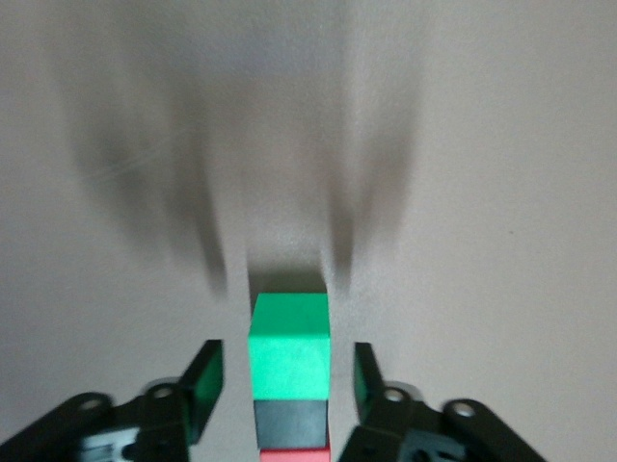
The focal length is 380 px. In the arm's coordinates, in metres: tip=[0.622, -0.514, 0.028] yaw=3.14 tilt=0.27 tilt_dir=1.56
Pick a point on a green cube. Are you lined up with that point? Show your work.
Green cube: at (288, 345)
Going straight down, the gripper lands at: (288, 376)
Gap right in the picture: about 0.002 m
Gap up in the picture: about 0.025 m
Picture right, in the arm's axes = (cos(yaw), sin(yaw)) = (cos(3.14), sin(3.14)) = (-1.000, 0.002)
Picture up, in the arm's axes = (-sin(yaw), cos(yaw)) = (-0.002, -1.000)
Move = gap right * picture right + gap up * picture up = 0.002 * (-1.000, 0.002) + 0.025 * (-0.002, -1.000) = (-0.002, -0.025) m
New position = tip + move = (0.622, -0.514) + (-0.002, -0.025) = (0.620, -0.539) m
Length of the move = sqrt((-0.002)^2 + (-0.025)^2) = 0.025 m
Lined up (within 0.02 m)? 0.025 >= 0.02, so no
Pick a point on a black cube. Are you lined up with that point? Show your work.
Black cube: at (288, 423)
Going straight down, the gripper lands at: (288, 376)
Gap right in the picture: about 0.000 m
Gap up in the picture: about -0.014 m
Picture right, in the arm's axes = (cos(yaw), sin(yaw)) = (cos(3.14), sin(3.14)) = (-1.000, 0.002)
Picture up, in the arm's axes = (-sin(yaw), cos(yaw)) = (-0.002, -1.000)
Move = gap right * picture right + gap up * picture up = 0.000 * (-1.000, 0.002) + (-0.014) * (-0.002, -1.000) = (0.000, 0.014) m
New position = tip + move = (0.622, -0.514) + (0.000, 0.014) = (0.622, -0.500) m
Length of the move = sqrt(0.000^2 + 0.014^2) = 0.014 m
Lined up (within 0.02 m)? 0.014 < 0.02, so yes
